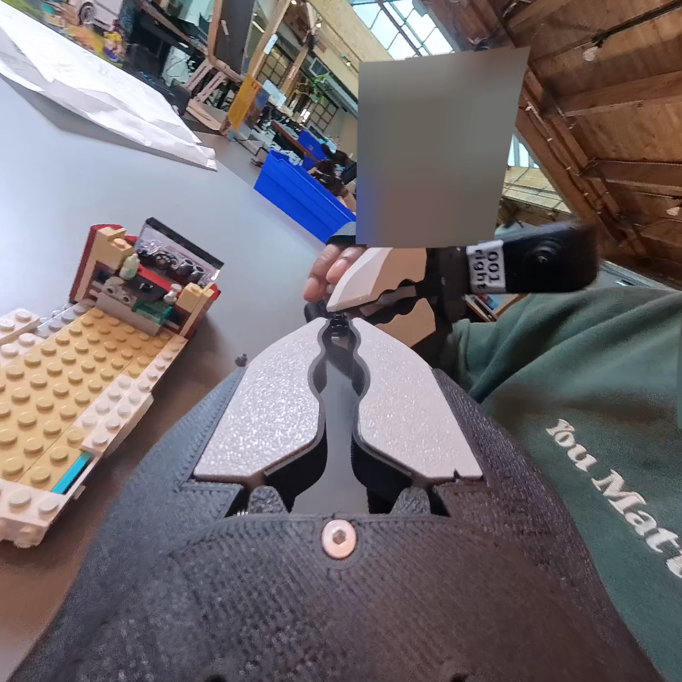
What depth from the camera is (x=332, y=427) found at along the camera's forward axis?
0.813 feet

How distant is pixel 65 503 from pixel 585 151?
21.873ft

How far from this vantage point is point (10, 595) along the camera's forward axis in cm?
9.1

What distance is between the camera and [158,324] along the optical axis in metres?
0.165

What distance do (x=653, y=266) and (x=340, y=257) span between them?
7115mm

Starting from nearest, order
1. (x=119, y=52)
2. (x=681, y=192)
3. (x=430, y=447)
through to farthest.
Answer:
(x=430, y=447) < (x=119, y=52) < (x=681, y=192)

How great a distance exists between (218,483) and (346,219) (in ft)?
2.448

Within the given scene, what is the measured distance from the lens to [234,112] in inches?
36.77

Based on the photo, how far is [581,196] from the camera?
4.792 meters

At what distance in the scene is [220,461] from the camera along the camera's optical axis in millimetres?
66

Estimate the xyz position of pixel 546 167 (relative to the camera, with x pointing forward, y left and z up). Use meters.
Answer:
(4.608, -3.267, 2.762)

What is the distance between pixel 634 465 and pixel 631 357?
96mm

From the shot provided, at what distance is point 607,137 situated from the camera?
13.248 ft

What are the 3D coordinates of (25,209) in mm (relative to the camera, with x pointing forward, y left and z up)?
(197, 216, 90)

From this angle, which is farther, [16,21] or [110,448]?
[16,21]

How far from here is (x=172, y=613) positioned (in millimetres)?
41

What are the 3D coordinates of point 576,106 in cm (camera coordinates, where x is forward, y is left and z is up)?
(373.7, -304.2, 302.6)

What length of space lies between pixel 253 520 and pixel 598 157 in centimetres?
664.4

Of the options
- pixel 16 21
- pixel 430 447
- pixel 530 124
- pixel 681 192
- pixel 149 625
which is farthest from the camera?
pixel 530 124

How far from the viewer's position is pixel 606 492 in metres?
0.173

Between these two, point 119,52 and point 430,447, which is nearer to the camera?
point 430,447

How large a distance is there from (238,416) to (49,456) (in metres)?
0.085

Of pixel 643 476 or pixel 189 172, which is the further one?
pixel 189 172
